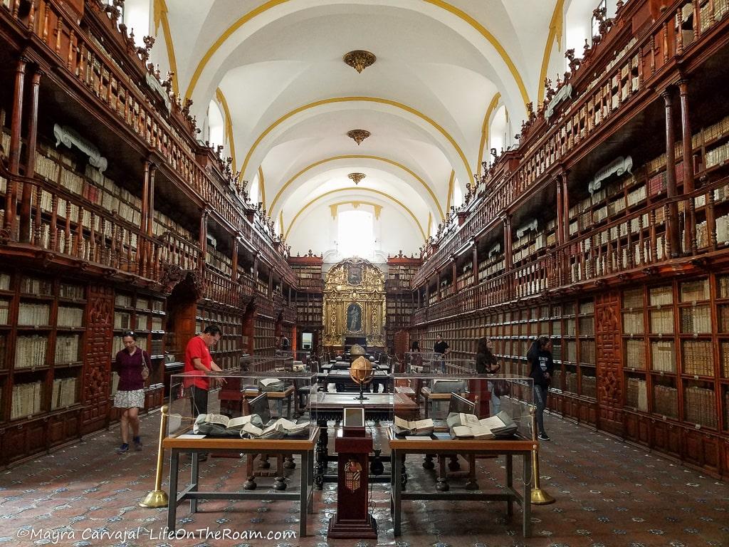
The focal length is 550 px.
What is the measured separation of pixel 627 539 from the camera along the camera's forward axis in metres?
3.59

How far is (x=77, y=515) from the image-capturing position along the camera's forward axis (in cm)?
395

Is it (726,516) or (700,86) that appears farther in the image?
(700,86)

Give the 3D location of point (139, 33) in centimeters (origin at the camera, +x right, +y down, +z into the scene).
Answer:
(-468, -499, 1136)

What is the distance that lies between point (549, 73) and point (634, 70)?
5.50 meters

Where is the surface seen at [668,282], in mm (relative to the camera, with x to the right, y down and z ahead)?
(3469, 102, 6254)

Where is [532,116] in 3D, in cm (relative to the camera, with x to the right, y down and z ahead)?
(368, -344, 1201)

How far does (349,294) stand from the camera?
100 ft

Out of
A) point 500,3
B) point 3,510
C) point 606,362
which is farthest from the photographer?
point 500,3

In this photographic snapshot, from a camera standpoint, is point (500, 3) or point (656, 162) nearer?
point (656, 162)

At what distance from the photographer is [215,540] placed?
351 cm

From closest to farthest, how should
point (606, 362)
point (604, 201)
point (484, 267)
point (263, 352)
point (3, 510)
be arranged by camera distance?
point (3, 510), point (606, 362), point (604, 201), point (484, 267), point (263, 352)

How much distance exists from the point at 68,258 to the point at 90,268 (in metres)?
0.67

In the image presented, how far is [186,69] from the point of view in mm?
12977

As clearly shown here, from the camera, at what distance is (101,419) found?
24.8 ft

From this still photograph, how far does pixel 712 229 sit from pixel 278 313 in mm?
19144

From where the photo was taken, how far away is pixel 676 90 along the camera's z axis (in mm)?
6250

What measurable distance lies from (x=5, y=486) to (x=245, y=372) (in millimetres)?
2399

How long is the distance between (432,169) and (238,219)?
11.3 meters

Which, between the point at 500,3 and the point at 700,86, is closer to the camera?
the point at 700,86

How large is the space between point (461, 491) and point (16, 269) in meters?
4.98

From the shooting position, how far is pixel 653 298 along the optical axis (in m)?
6.58

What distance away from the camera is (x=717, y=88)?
6430 mm
